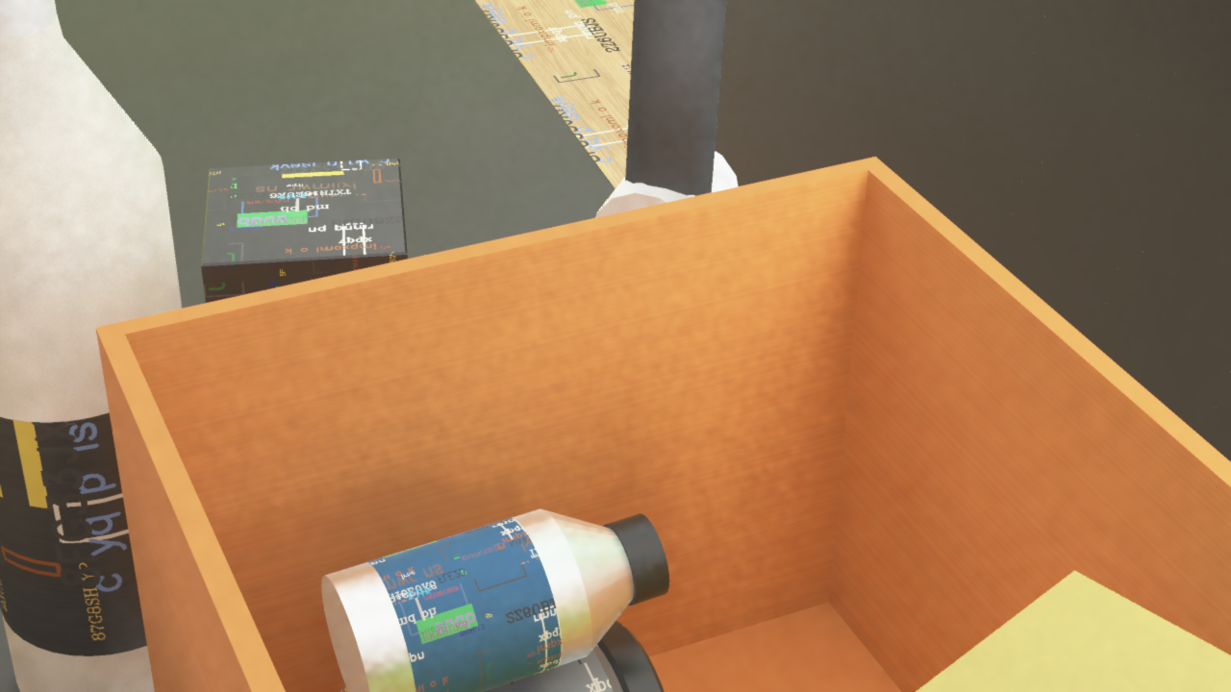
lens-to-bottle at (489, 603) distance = 66.0 cm
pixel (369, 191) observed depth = 79.5 cm
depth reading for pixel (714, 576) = 84.2 cm
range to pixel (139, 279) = 72.1 cm
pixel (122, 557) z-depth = 77.2 cm
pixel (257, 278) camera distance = 75.4 cm
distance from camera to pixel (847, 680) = 84.0 cm
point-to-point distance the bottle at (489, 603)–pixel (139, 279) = 18.0 cm
